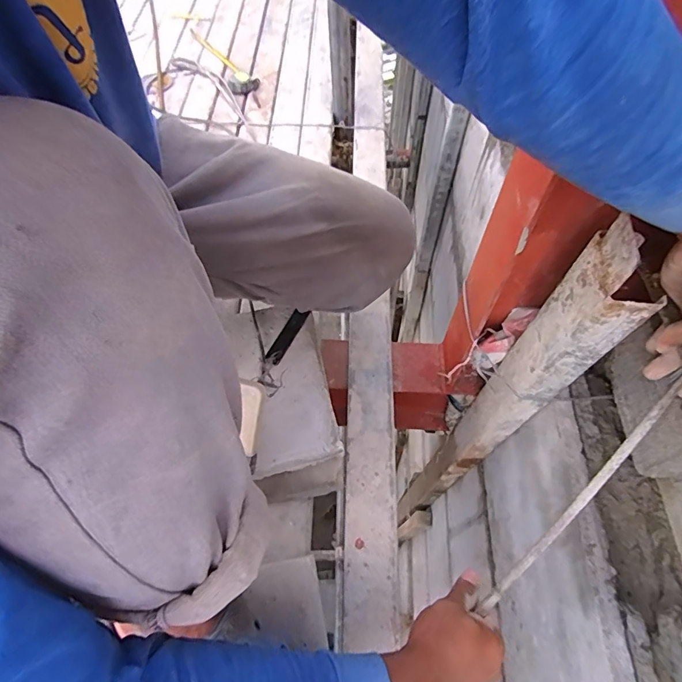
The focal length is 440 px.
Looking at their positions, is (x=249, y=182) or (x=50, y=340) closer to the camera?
(x=50, y=340)

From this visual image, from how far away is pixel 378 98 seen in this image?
1214 millimetres

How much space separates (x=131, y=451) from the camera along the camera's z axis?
0.185m

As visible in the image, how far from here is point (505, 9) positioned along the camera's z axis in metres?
0.215

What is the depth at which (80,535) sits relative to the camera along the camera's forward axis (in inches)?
7.90

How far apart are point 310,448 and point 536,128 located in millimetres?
443

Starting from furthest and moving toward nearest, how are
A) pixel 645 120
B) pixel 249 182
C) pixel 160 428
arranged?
pixel 249 182 → pixel 645 120 → pixel 160 428

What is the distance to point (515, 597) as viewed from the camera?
653 mm

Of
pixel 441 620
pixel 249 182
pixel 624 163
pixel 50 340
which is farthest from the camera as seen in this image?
pixel 249 182

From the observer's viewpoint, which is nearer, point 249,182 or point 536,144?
point 536,144

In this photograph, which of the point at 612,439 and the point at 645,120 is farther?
the point at 612,439

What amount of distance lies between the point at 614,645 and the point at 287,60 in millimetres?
1505

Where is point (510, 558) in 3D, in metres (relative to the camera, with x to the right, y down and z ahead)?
(0.267, 0.344, 0.692)

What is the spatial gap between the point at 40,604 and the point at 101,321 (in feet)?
0.539

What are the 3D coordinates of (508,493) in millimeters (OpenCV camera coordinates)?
(274, 249, 714)

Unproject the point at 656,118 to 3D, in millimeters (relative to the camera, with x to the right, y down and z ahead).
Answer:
(180, -127, 250)

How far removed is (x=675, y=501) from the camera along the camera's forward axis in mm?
476

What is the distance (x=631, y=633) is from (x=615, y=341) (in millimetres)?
293

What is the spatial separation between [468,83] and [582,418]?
0.457 metres

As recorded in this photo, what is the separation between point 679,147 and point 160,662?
0.462 m

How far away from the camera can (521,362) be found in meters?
0.554

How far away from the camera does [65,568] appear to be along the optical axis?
22.0 cm

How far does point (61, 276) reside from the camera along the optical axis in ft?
0.482
